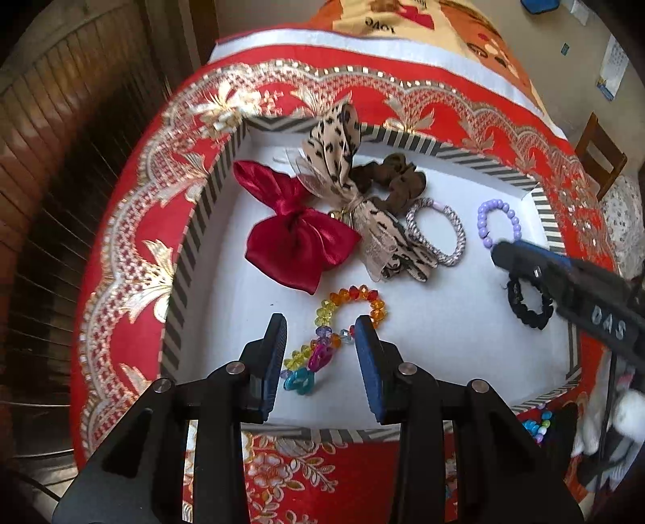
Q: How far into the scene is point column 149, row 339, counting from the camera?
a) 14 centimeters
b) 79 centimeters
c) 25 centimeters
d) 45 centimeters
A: a)
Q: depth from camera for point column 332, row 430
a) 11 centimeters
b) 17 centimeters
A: a)
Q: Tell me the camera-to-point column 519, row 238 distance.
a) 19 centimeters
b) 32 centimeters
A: a)
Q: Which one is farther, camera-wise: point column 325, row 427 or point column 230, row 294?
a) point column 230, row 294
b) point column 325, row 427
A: a)
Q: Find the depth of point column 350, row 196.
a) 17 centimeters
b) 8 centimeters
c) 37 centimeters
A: a)
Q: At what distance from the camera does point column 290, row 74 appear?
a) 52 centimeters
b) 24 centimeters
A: b)
